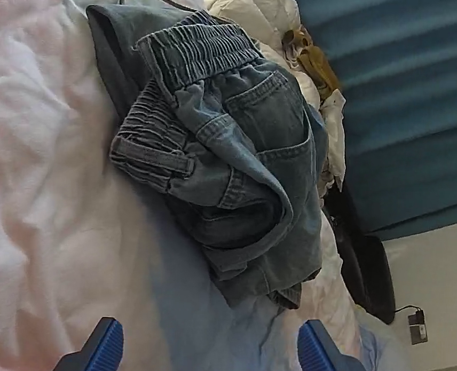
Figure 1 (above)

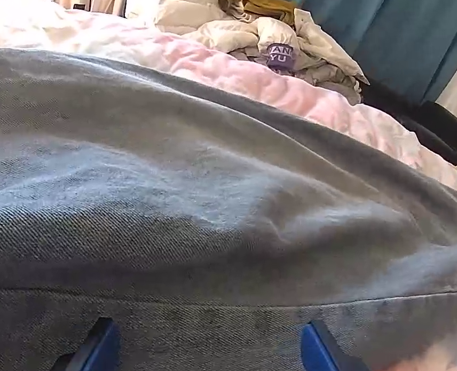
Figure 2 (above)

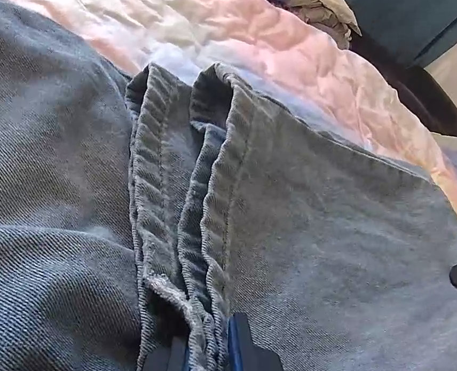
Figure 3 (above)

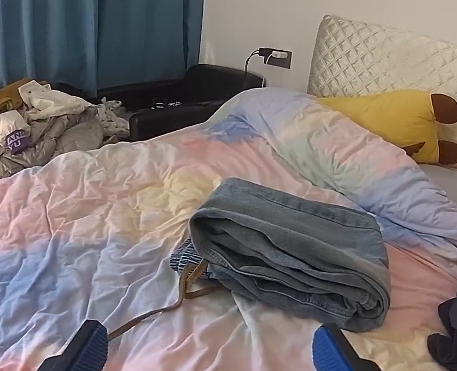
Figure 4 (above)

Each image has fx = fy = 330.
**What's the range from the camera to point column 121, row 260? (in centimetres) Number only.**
52.3

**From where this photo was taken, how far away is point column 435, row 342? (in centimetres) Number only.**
38.0

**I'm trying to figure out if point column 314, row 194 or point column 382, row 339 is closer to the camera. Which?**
point column 382, row 339

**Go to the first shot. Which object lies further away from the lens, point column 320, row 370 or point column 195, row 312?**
point column 195, row 312

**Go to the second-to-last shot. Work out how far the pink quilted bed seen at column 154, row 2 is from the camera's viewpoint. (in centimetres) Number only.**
32.4

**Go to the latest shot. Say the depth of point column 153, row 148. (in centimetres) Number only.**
85.5

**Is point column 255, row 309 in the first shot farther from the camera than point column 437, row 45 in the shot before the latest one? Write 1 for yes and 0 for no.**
0

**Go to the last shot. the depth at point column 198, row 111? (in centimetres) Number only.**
125.9

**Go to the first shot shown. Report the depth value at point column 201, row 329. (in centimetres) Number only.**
25.8

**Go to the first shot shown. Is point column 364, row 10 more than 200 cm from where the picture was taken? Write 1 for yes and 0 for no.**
0

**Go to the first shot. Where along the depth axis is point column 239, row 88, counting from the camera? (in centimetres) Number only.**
27.8

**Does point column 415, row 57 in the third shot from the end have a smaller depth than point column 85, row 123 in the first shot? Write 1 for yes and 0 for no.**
0

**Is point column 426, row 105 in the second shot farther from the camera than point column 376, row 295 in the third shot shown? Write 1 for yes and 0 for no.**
1

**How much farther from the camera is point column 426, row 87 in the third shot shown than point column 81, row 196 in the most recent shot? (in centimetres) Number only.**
87.7

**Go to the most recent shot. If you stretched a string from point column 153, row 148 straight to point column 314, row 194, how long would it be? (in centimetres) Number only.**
42.9

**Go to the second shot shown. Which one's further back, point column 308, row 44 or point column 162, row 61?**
point column 308, row 44

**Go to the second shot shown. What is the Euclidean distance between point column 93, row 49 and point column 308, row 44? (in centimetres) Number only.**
87.5

